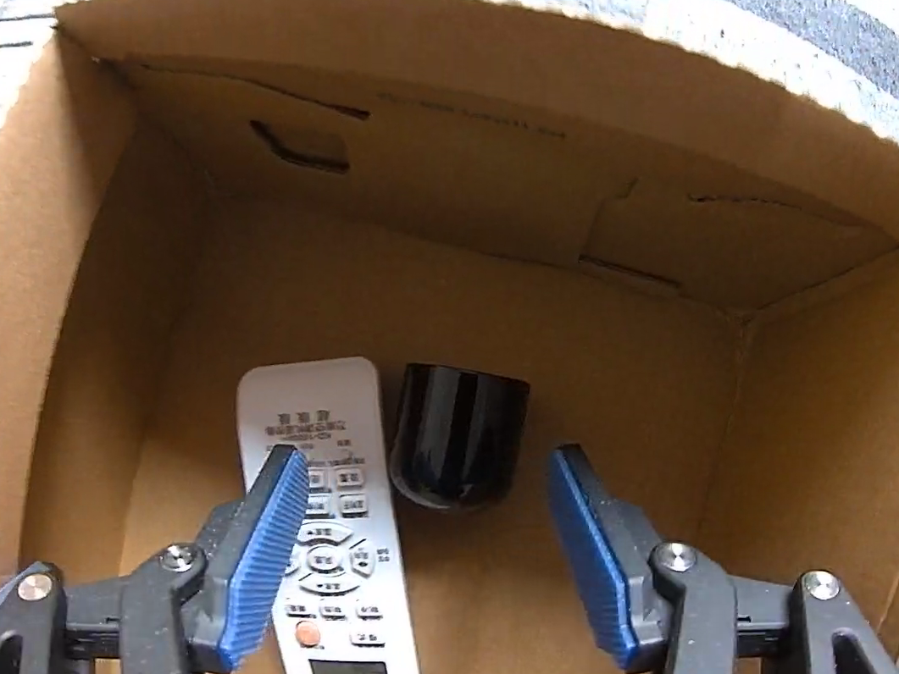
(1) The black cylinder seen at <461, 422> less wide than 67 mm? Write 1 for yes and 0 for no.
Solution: 1
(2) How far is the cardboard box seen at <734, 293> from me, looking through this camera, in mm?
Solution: roughly 147 mm
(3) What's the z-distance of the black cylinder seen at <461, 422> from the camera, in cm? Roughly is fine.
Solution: roughly 14 cm
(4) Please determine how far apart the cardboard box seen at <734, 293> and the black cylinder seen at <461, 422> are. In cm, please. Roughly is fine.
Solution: roughly 10 cm
